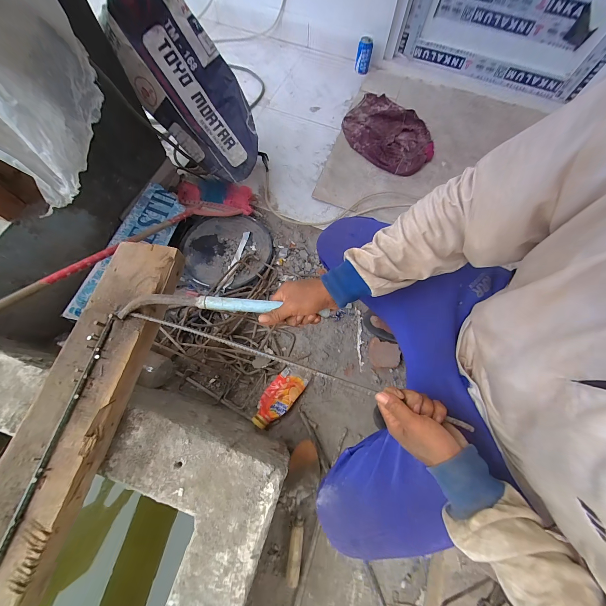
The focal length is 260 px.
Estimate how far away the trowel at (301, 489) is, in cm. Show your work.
Edges: (315, 444), (287, 585)
True size across the line of sight ≈ 33.3 cm
Apparent size = sqrt((315 - 287)^2 + (585 - 444)^2) = 144 px
Distance = focal length * true size / apparent size = 260 * 33.3 / 144 = 60.1 cm
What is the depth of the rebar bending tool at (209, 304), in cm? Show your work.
Edges: (120, 308), (282, 302)
True size across the line of sight ≈ 26.8 cm
Apparent size = sqrt((282 - 120)^2 + (308 - 302)^2) = 162 px
Distance = focal length * true size / apparent size = 260 * 26.8 / 162 = 43.0 cm
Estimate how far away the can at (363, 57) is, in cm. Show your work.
Edges: (367, 36), (360, 74)
True size across the line of sight ≈ 18.4 cm
Apparent size = sqrt((367 - 360)^2 + (74 - 36)^2) = 39 px
Distance = focal length * true size / apparent size = 260 * 18.4 / 39 = 122.7 cm
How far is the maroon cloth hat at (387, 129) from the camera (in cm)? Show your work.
Edges: (353, 107), (427, 162)
True size across the line of sight ≈ 38.6 cm
Apparent size = sqrt((427 - 353)^2 + (162 - 107)^2) = 92 px
Distance = focal length * true size / apparent size = 260 * 38.6 / 92 = 109.1 cm
